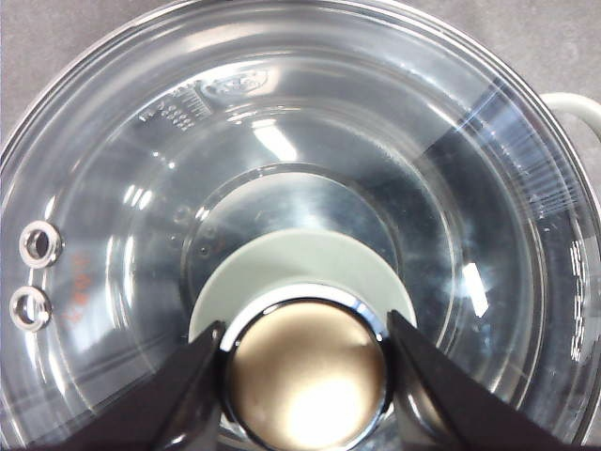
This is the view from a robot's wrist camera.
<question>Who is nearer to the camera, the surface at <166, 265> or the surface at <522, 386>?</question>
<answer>The surface at <522, 386>.</answer>
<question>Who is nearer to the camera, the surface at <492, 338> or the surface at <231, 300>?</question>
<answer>The surface at <231, 300>.</answer>
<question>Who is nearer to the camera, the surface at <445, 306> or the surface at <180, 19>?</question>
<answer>The surface at <180, 19>.</answer>
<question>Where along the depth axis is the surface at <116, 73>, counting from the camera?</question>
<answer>159 mm.</answer>
